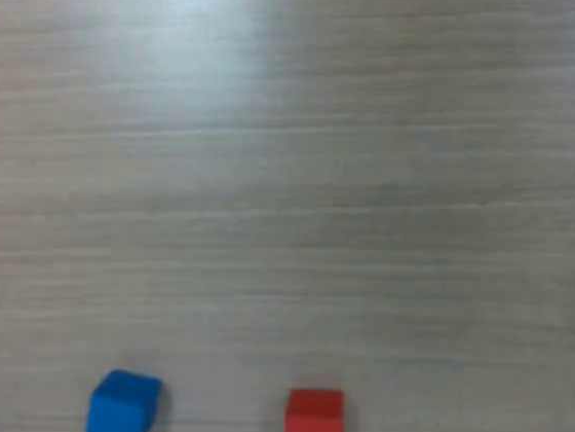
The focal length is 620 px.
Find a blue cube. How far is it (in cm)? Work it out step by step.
Position in the image: (122, 408)
Edge pixels: (89, 403), (155, 418)
Size in pixels = sqrt((155 - 89)**2 + (418 - 403)**2) = 68 px
Actual size ~ 3.3 cm
Distance from the camera = focal length * actual size / size in pixels = 620 * 3.3 / 68 = 30.1 cm
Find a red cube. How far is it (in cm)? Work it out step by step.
Position in the image: (314, 428)
Edge pixels: (284, 428), (343, 428)
Size in pixels = 343 - 284 = 59 px
Actual size ~ 2.6 cm
Distance from the camera = focal length * actual size / size in pixels = 620 * 2.6 / 59 = 27.3 cm
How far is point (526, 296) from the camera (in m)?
0.280
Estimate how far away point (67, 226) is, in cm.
30.1
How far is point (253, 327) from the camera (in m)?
0.300
